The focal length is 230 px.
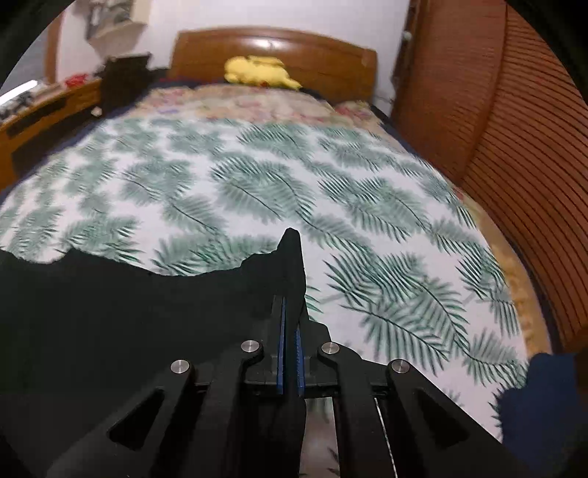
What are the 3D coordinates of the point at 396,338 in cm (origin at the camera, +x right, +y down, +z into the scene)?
(12.1, 10.4, 21.4)

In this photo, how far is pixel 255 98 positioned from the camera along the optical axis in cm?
101.4

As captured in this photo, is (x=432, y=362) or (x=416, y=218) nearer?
(x=432, y=362)

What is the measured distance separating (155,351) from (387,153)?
604 millimetres

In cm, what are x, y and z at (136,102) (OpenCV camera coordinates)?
(-88.9, -83.2, 91.3)

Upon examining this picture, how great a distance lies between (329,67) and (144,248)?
1.600 m

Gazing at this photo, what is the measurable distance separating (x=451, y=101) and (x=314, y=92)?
32.97 inches

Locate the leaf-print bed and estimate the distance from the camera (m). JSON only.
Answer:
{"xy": [257, 177], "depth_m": 0.398}

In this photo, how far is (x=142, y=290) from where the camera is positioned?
18.8cm

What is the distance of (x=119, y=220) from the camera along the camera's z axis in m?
0.278

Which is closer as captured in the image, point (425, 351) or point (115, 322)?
point (115, 322)

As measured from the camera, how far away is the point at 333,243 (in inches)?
11.94

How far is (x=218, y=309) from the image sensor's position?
18.2cm

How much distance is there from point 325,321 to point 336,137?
1.847ft

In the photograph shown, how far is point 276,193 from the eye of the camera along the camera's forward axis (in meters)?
0.371

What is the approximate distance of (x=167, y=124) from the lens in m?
0.619

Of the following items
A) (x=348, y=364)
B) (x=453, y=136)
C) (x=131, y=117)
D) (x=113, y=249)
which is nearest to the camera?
(x=348, y=364)

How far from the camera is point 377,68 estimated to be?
1222 mm
